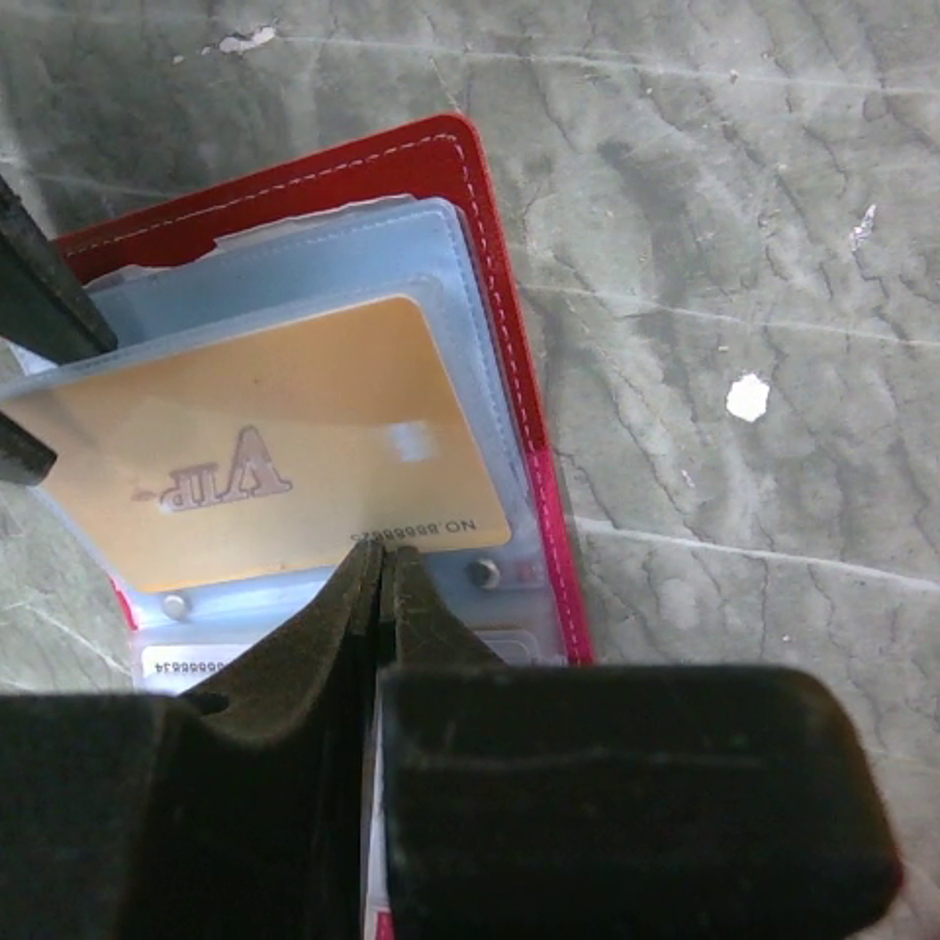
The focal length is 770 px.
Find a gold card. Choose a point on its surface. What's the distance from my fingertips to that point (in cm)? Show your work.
Where the fingertips would meet: at (400, 551), depth: about 14.9 cm
Gold card: at (237, 459), depth: about 14.2 cm
Ahead = object depth - fingertip depth = 14.2 - 14.9 = -0.7 cm
Right of the fingertips: about -3.0 cm
Down from the fingertips: about -1.8 cm
Straight-line distance = sqrt(ahead^2 + right^2 + down^2) = sqrt((-0.7)^2 + (-3.0)^2 + (-1.8)^2) = 3.6 cm
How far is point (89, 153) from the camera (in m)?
0.148
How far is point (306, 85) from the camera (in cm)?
13.3
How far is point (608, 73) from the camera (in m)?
0.119
